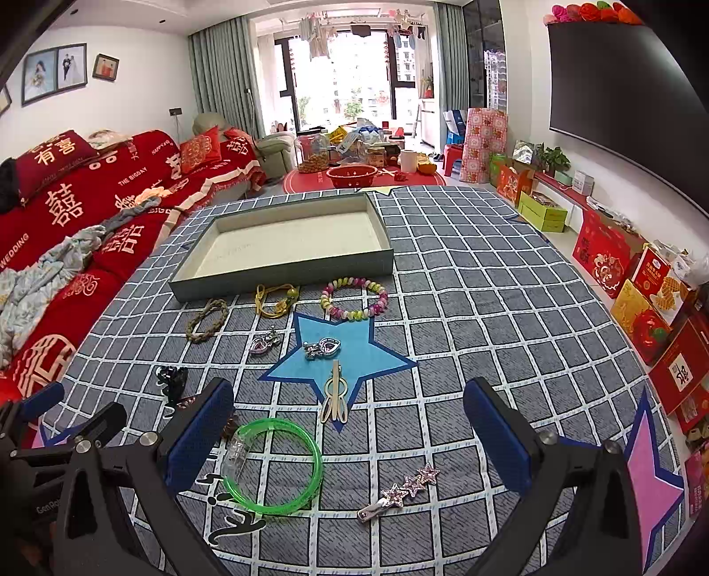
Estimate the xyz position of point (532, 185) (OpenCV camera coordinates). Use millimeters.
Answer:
(1551, -983, 1738)

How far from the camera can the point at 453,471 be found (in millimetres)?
153

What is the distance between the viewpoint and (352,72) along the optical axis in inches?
132.20

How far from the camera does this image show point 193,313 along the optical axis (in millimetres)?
305

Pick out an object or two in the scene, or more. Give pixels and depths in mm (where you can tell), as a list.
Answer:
- braided tan bracelet [208,320]
- beige hair clip [335,397]: 207 mm
- green translucent bangle [273,464]
- yellow cord bracelet [277,299]
- table [488,282]: 301 mm
- pastel beaded bracelet [354,297]

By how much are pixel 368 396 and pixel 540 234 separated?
41.5cm

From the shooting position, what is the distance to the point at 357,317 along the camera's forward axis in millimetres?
272

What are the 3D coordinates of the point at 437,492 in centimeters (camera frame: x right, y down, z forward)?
(6.0, 12.7, 14.3)

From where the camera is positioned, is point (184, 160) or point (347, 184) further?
point (184, 160)

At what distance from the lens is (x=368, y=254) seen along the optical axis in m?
0.304

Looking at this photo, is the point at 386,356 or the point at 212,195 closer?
the point at 386,356

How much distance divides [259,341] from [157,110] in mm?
3039

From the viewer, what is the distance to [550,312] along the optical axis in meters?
0.253

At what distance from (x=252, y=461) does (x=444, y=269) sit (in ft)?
0.965

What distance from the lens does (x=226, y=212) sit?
1.883ft

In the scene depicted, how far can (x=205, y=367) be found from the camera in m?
0.240

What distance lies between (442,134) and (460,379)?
3571mm

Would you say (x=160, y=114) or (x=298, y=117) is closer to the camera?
(x=160, y=114)
